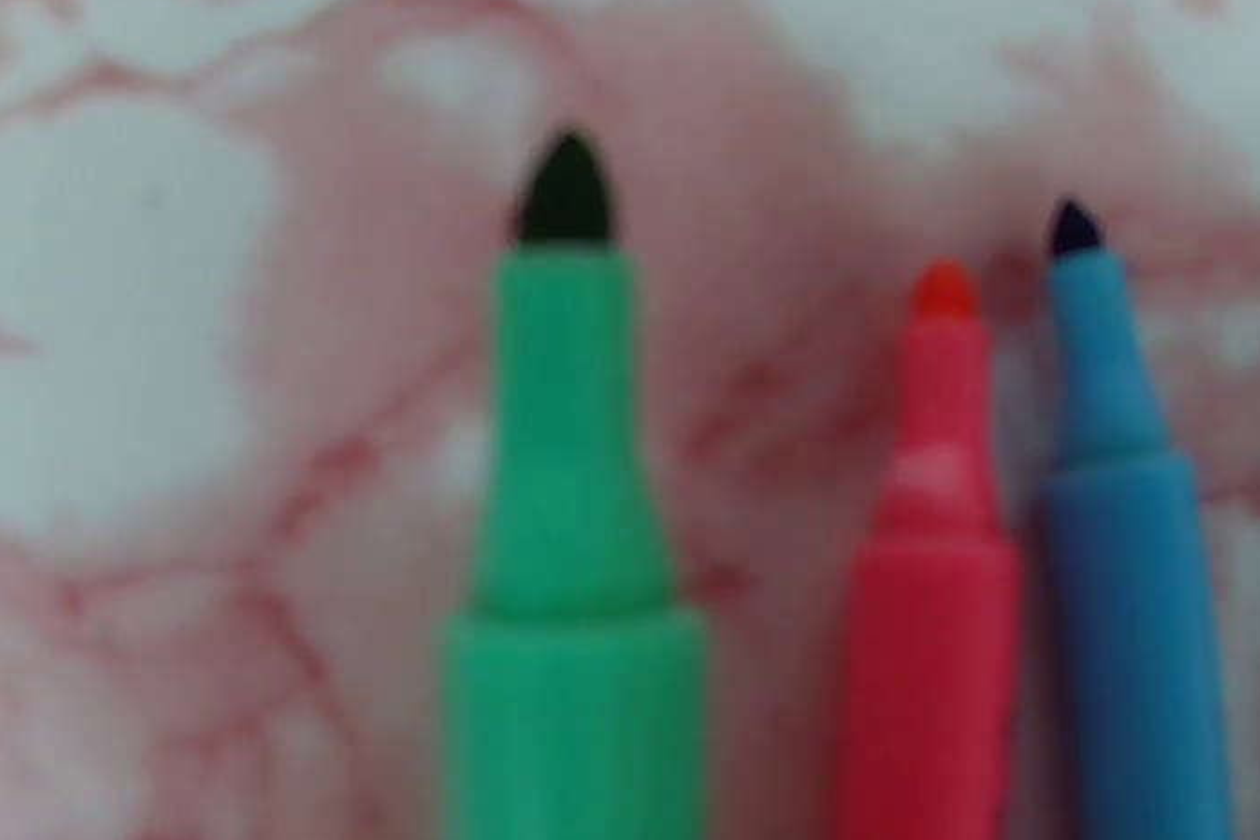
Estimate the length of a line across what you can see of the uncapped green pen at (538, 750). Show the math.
Physical size ≈ 1.4 cm
Endpoints: (446, 750), (703, 750)
Size in the image = 703 - 446 = 257 px
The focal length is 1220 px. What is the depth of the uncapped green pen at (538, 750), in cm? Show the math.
Depth = focal length · physical size / size in the image = 1220 · 1.4 / 257 = 6.6 cm
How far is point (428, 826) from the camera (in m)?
0.10
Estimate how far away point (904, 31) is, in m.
0.12
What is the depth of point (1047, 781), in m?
0.10
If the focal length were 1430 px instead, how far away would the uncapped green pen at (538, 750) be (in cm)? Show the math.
Depth = focal length · physical size / size in the image = 1430 · 1.4 / 257 = 7.8 cm
